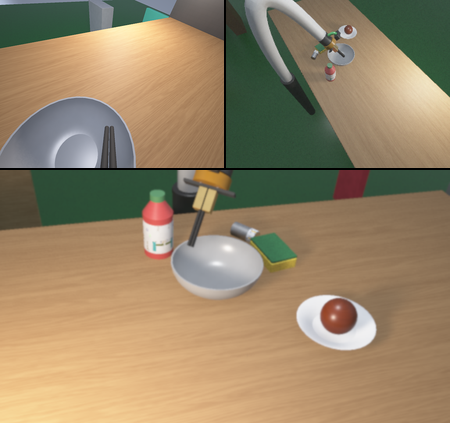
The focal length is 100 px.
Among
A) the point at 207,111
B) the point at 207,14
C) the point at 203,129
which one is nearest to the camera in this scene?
the point at 203,129

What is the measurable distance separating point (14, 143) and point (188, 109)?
1.203ft

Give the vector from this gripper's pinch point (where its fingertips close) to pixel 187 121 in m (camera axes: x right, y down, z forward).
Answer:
(0.188, 0.031, 0.120)

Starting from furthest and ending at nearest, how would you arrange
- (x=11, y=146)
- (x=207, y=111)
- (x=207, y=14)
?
(x=207, y=14) → (x=207, y=111) → (x=11, y=146)

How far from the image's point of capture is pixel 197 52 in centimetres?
47.4

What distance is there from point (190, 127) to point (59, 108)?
29.5 centimetres

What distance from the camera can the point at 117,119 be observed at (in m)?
0.189

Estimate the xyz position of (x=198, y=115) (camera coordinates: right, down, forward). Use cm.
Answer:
(22.5, 8.1, 26.6)

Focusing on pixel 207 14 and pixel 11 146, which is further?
pixel 207 14

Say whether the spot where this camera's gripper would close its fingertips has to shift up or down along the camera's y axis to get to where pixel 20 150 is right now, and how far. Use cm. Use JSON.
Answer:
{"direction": "down", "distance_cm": 4.0}

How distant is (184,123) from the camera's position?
0.811ft

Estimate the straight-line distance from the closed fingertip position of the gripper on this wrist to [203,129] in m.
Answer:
0.250

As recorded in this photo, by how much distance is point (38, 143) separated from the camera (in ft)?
0.576

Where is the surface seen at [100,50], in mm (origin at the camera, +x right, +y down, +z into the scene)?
(-45, -133, 404)

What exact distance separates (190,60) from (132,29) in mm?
324

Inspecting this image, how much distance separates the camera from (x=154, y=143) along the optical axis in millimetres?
212

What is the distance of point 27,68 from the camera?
0.997 ft

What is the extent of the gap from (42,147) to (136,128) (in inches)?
7.21

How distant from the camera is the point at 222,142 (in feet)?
0.747

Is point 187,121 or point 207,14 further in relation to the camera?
point 207,14

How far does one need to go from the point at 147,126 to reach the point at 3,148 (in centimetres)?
24.3

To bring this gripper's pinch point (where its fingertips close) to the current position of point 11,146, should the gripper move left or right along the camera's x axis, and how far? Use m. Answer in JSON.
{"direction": "left", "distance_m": 0.139}

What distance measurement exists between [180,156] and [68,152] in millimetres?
216

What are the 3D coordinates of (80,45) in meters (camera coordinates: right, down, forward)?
(-0.126, -0.152, 0.409)

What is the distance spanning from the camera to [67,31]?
2.286 m

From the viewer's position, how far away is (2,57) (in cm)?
32.2

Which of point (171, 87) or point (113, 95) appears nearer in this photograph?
point (113, 95)
